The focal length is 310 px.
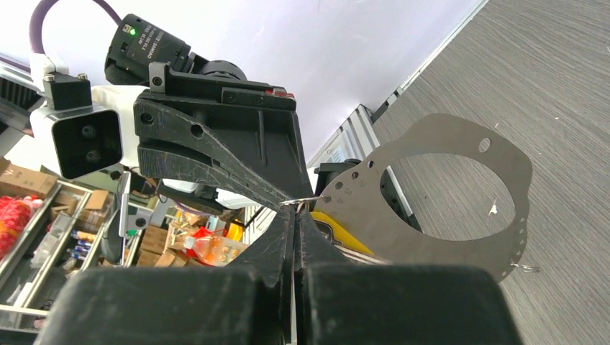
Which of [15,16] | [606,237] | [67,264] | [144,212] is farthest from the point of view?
[67,264]

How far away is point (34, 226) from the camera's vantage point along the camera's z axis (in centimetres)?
316.7

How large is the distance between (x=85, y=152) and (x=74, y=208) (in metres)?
4.171

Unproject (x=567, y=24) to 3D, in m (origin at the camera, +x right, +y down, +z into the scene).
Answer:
(0.340, -0.194, 0.393)

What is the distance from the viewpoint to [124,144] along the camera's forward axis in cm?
20.8

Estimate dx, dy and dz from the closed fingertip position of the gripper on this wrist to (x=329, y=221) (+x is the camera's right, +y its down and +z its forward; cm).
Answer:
(1.7, 0.5, 0.9)

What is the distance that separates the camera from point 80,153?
0.191 metres

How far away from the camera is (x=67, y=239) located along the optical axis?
3306 millimetres

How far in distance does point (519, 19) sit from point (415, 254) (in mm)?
477

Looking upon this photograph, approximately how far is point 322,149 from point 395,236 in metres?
0.651

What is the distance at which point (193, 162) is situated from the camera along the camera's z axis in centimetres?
18.9

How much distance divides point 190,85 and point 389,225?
0.499 ft

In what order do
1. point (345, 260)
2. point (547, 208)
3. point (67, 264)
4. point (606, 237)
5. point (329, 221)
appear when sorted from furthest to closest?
point (67, 264), point (547, 208), point (606, 237), point (329, 221), point (345, 260)

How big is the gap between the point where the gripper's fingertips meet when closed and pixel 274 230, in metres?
0.040

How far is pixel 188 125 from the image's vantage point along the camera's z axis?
179 mm

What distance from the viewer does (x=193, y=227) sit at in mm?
3376

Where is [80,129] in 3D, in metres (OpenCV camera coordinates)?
(-0.133, -0.029, 0.186)

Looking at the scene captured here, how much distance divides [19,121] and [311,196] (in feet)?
2.323

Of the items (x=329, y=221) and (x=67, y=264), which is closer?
(x=329, y=221)

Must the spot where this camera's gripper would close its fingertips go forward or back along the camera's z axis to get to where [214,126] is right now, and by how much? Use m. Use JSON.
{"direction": "forward", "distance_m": 0.046}

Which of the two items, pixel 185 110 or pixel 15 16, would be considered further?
pixel 15 16

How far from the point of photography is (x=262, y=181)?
0.539 ft

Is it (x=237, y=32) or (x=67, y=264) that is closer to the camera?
(x=237, y=32)

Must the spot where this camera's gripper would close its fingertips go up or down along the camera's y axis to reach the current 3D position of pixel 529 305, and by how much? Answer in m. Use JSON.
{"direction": "down", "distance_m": 0.115}

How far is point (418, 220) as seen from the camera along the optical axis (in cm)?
47.6

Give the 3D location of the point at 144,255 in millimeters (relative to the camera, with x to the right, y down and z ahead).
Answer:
(-1780, 897, 3504)

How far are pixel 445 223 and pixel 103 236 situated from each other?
0.586 m
